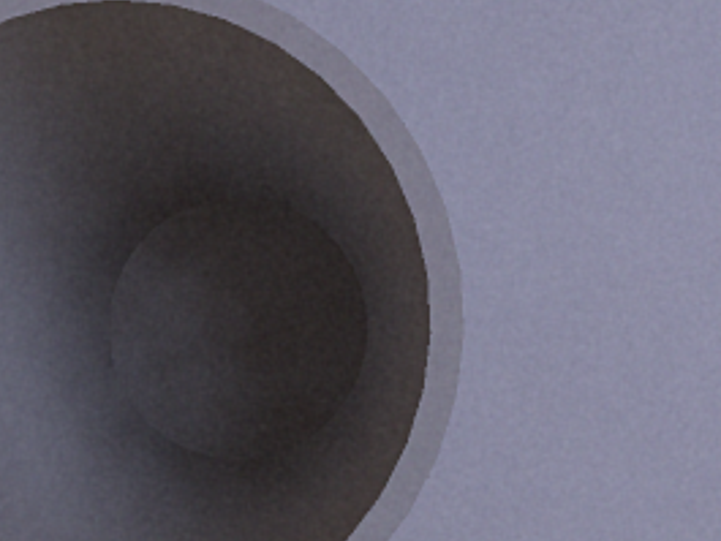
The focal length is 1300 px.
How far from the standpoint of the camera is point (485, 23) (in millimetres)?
204

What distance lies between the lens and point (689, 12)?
202 millimetres

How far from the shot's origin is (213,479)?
0.607ft

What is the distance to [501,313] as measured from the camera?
7.94 inches

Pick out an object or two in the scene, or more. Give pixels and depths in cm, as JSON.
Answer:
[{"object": "cup", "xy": [118, 322], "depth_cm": 20.1}]
